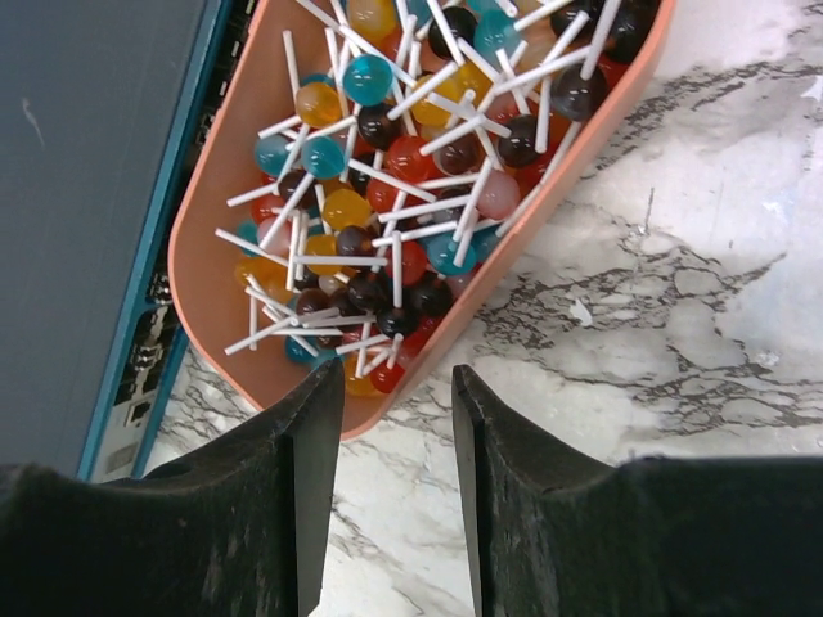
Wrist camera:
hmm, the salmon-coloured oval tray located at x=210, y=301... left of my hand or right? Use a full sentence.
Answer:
Horizontally, the salmon-coloured oval tray located at x=210, y=301 is offset from the gripper to the left.
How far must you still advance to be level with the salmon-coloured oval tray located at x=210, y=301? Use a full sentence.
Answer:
The forward distance from the fingertips along the approach axis to the salmon-coloured oval tray located at x=210, y=301 is 1.9 inches.
